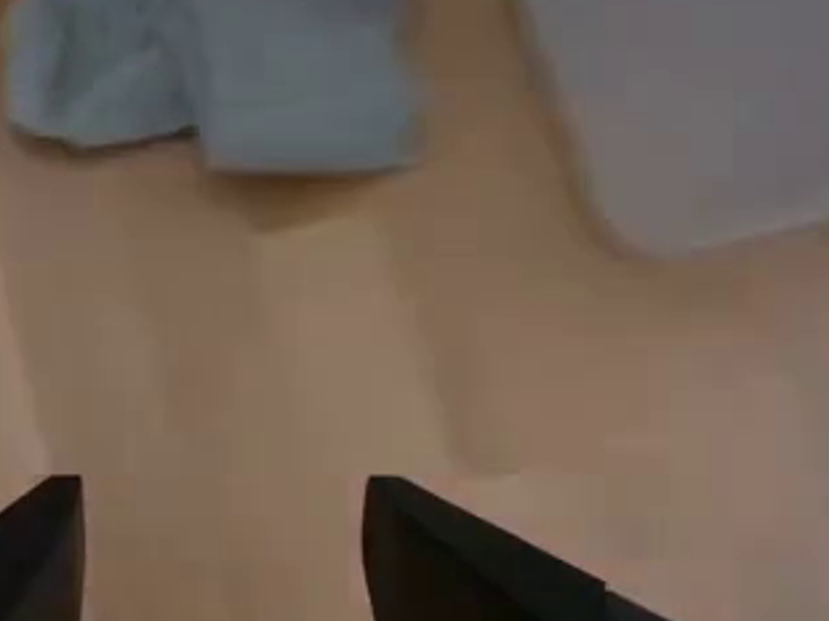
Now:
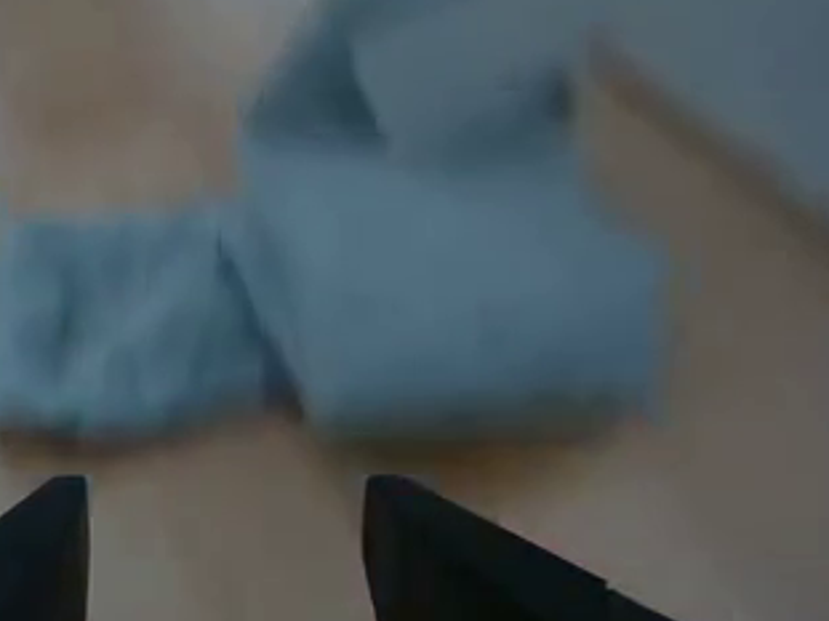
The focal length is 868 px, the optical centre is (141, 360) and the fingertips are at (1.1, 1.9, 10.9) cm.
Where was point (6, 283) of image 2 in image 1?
[24, 29]
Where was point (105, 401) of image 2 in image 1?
[90, 132]
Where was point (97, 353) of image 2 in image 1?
[87, 100]
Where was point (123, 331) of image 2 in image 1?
[104, 88]
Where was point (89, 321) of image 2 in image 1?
[80, 64]
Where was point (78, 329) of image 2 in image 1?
[72, 69]
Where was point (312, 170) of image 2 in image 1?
out of view
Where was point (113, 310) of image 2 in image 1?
[96, 60]
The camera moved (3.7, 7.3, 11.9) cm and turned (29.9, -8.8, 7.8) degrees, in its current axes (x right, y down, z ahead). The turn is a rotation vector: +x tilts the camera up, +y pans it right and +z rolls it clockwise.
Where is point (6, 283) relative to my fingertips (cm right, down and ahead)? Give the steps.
In image 1: (24, 29)
Lens distortion: small
Corrected for the turn = (24, 29) rotated by (-29.9, 8.8, -7.8) degrees = (152, 507)
Disparity in y = 507 - 283 = 224 px
Pixels from centre = 507 - 360 = 147 px
Depth = (focal length * move down - pixels from centre * move ahead) / disparity = (868 * 7.3 - 147 * 11.9) / 224 = (6336.4 - 1749.3) / 224 = 4587.1 / 224 = 20.5 cm
Right of the camera = (x - centre x) * depth / focal length = (6 - 141) * 20.5 / 868 = -3.2 cm
Down from the camera = (y - centre y) * depth / focal length = (283 - 360) * 20.5 / 868 = -1.8 cm
From the fingertips = (right, down, depth) - fingertips = (-3.2, -1.8, 20.5) - (1.1, 1.9, 10.9) = (-4.3, -3.7, 9.6) cm
Between the fingers? no
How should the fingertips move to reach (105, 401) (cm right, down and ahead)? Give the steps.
In image 1: (90, 132)
Lens distortion: small
Corrected for the turn = (90, 132) rotated by (-29.9, 8.8, -7.8) degrees = (227, 595)
Disparity in y = 595 - 401 = 194 px
Pixels from centre = 595 - 360 = 235 px
Depth = (focal length * move down - pixels from centre * move ahead) / disparity = (868 * 7.3 - 235 * 11.9) / 194 = (6336.4 - 2796.5) / 194 = 3539.9 / 194 = 18.2 cm
Right of the camera = (x - centre x) * depth / focal length = (105 - 141) * 18.2 / 868 = -0.8 cm
Down from the camera = (y - centre y) * depth / focal length = (401 - 360) * 18.2 / 868 = 0.9 cm
From the fingertips = (right, down, depth) - fingertips = (-0.8, 0.9, 18.2) - (1.1, 1.9, 10.9) = (-1.9, -1.0, 7.3) cm
Between the fingers? no
